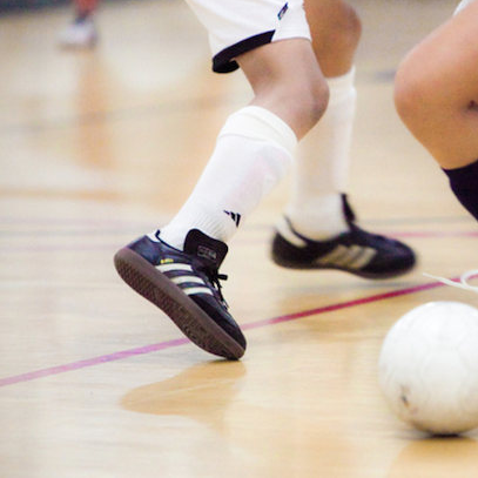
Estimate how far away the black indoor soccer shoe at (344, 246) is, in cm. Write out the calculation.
Edges: (272, 239), (416, 257)
Actual size across the line of sight ~ 29.6 cm
Size in the image = sqrt((416 - 272)**2 + (257 - 239)**2) = 145 px
Focal length ~ 5300 px
Depth = focal length * actual size / size in the image = 5300 * 29.6 / 145 = 1081.9 cm
